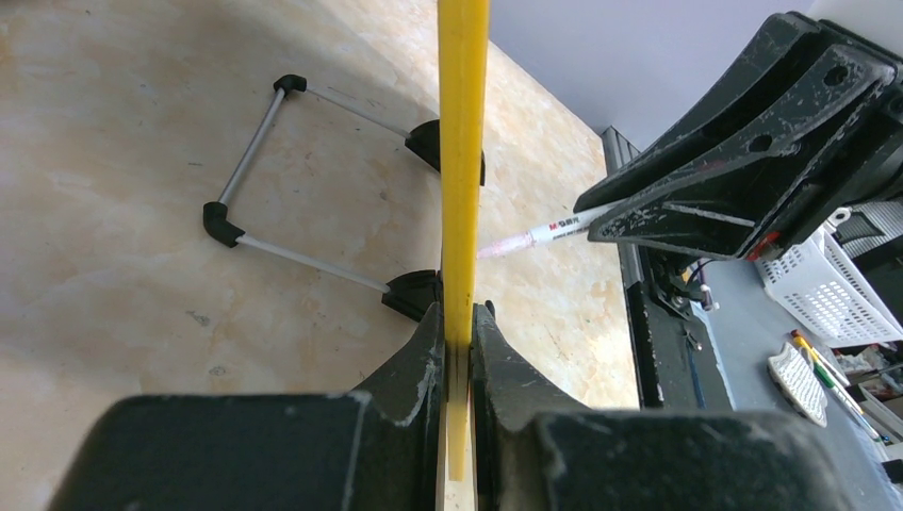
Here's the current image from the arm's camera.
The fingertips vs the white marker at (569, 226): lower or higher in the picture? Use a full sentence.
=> The fingertips are lower in the picture.
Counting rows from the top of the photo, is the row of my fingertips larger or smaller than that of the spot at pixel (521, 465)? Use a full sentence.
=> The row number is smaller for the fingertips.
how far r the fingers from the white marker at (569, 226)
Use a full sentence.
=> From the fingertips, the distance to the white marker at (569, 226) comes to 9.6 centimeters.
